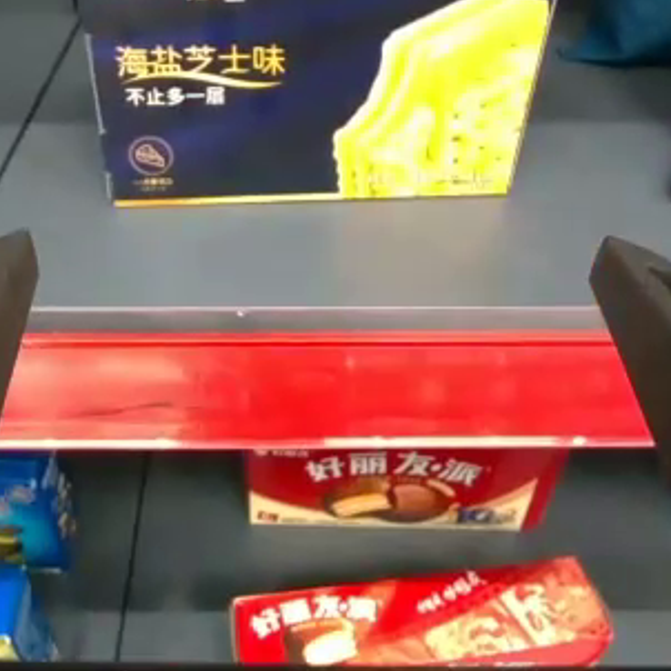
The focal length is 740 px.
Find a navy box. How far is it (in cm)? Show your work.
Position in the image: (316, 45)
Edge pixels: (86, 52), (548, 39)
Span in pixels = √((548 - 86)² + (52 - 39)²) = 462 px
True span ≈ 17.9 cm
Distance = focal length × true span / span in pixels = 740 × 17.9 / 462 = 28.7 cm
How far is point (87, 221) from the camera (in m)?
0.286
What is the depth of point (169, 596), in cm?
61.1
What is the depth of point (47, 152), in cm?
32.7
